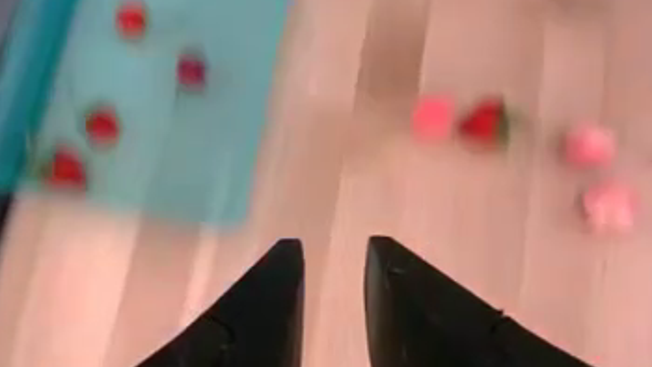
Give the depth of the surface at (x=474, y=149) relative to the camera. Roughly 466 mm
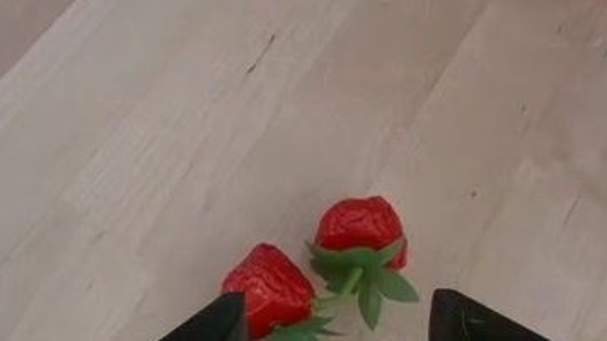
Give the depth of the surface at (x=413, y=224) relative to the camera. Roughly 213 mm
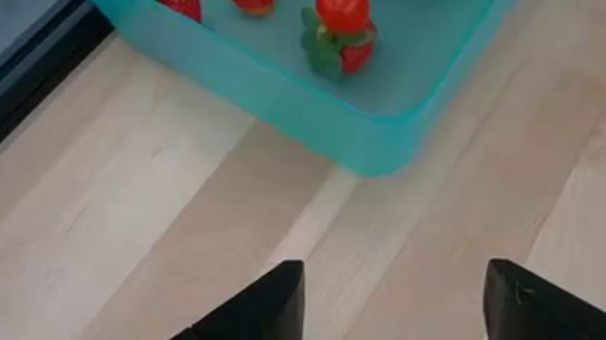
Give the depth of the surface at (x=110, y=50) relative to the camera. Roughly 301 mm
